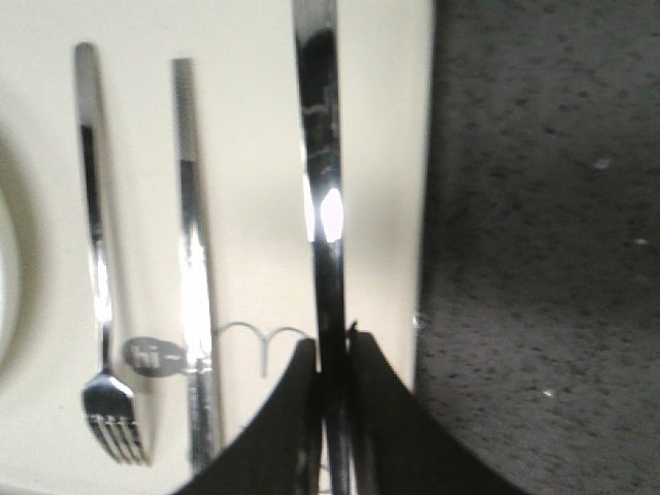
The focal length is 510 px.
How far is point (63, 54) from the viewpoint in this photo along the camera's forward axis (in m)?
0.22

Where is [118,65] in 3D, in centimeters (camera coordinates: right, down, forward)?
(-8.7, -7.1, 21.4)

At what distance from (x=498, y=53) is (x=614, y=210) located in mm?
72

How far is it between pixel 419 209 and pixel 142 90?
0.12 metres

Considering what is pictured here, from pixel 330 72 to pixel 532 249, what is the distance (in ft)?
0.48

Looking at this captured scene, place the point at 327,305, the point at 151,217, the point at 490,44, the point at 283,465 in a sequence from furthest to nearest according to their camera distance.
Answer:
the point at 151,217
the point at 490,44
the point at 327,305
the point at 283,465

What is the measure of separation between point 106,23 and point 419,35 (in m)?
0.13

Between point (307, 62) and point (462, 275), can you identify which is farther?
point (462, 275)

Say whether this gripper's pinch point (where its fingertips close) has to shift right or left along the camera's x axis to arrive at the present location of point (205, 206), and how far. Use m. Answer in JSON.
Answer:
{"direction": "left", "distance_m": 0.054}

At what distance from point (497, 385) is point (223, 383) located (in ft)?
0.38

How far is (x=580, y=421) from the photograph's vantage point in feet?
0.66

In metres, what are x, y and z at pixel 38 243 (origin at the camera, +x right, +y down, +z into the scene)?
(-0.130, 0.004, 0.231)

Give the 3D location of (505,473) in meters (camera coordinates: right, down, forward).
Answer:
(0.073, 0.097, 0.208)

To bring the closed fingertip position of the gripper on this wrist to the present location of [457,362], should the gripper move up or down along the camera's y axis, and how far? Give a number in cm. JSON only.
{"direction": "down", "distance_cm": 1.9}

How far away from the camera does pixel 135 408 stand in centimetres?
22.8

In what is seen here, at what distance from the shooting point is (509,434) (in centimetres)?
20.6

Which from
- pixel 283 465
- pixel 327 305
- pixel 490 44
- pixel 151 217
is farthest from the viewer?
pixel 151 217

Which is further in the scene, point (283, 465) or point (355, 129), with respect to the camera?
point (355, 129)

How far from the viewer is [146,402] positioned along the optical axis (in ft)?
0.76

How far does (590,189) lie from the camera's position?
0.19 m

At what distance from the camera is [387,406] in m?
0.08

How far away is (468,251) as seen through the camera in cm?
20.0

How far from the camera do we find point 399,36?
7.54 inches

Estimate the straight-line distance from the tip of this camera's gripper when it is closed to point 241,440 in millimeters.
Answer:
45

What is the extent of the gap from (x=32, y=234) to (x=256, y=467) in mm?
207

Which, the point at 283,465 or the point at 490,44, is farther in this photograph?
the point at 490,44

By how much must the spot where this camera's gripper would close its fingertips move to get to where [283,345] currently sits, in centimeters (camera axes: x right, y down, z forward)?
(-2.2, 1.5, 10.1)
